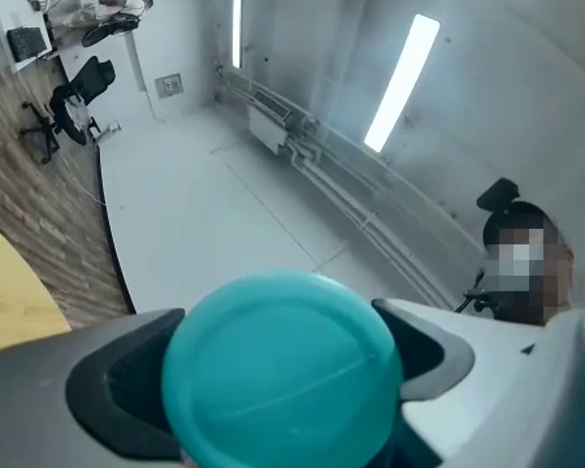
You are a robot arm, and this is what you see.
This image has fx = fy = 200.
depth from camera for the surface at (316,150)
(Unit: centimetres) 282.6
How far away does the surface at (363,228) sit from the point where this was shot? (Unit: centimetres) 252.0
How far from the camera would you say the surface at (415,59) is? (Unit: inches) 40.5
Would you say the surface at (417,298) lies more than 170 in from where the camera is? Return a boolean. False
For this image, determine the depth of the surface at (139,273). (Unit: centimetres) 223.3
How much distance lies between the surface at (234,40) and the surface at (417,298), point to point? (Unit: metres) 5.069
